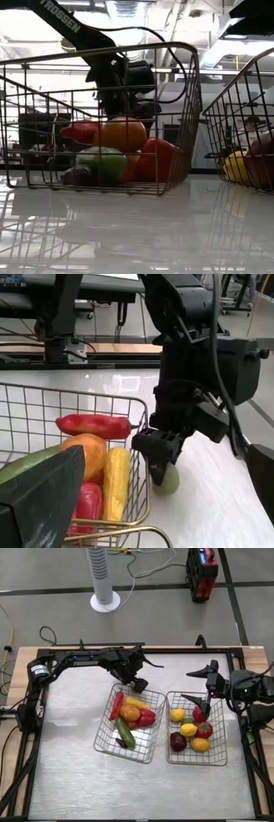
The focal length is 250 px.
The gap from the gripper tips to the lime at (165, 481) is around 306mm.
